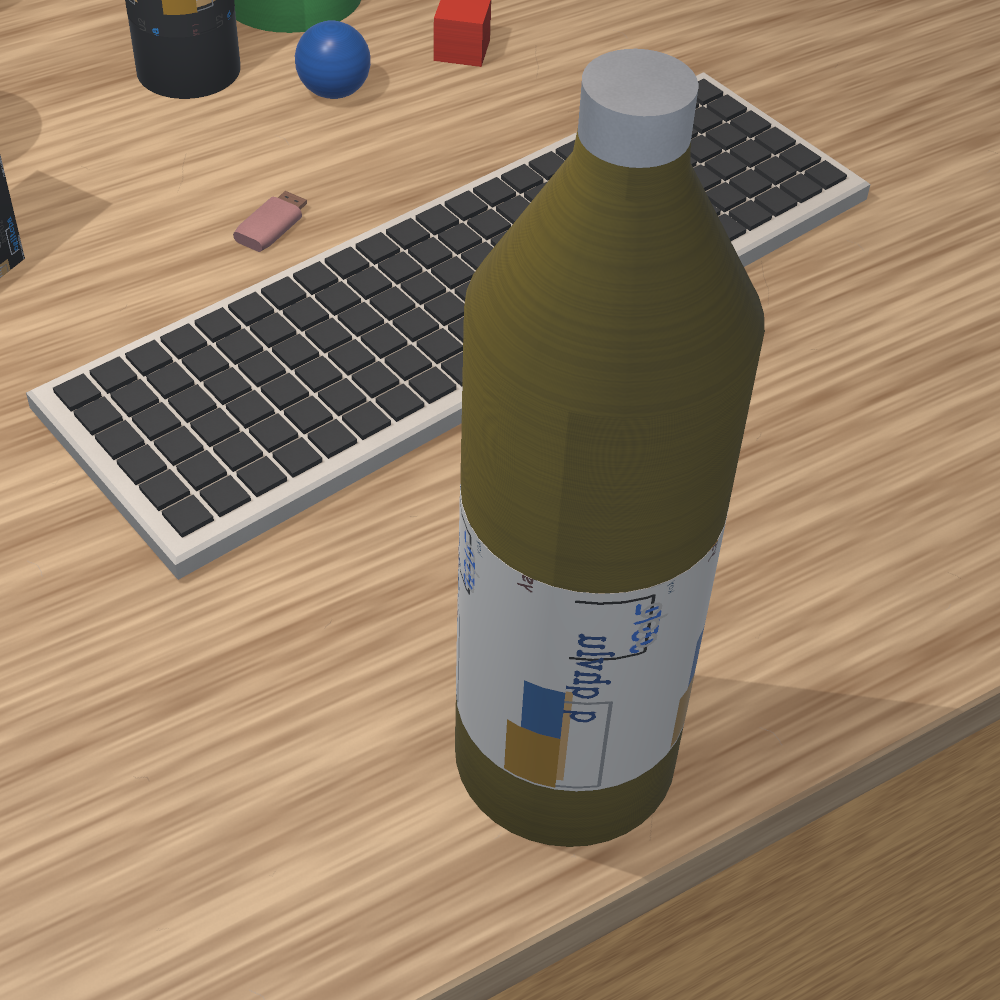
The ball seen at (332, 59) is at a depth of 36 inches.
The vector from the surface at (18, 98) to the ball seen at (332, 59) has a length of 7 inches.
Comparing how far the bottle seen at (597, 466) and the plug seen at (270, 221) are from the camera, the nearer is the bottle.
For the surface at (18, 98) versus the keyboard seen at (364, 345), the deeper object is the surface at (18, 98).
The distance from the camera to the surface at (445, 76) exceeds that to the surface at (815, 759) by 12 inches.
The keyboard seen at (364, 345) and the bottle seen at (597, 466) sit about 13 inches from each other.
